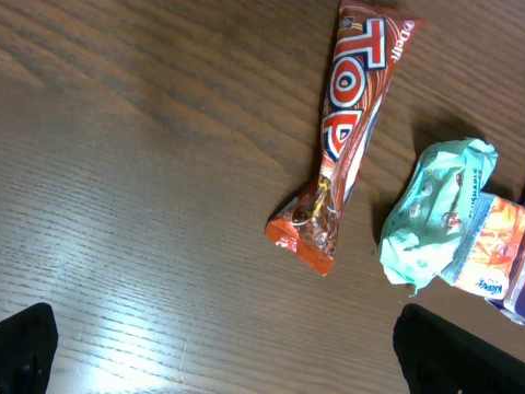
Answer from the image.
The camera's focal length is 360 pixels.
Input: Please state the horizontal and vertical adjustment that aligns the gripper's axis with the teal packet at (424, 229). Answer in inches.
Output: Aligning the claw with the teal packet at (424, 229) in the tool frame takes 5.4 in to the right and 2.1 in down.
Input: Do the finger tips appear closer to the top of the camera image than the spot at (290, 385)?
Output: Yes.
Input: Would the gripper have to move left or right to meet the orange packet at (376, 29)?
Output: Aligning the TCP with the orange packet at (376, 29) requires a shift to the right.
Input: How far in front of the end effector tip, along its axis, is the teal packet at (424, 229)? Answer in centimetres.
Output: Depth-wise, along the approach, the teal packet at (424, 229) lies in front of the fingers by 13.7 cm.
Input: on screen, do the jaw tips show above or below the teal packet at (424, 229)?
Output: The jaw tips appear below the teal packet at (424, 229) in the frame.
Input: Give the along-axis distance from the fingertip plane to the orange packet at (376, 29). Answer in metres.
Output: Projected onto the approach axis, the distance from the fingertips to the orange packet at (376, 29) comes to 0.168 m.
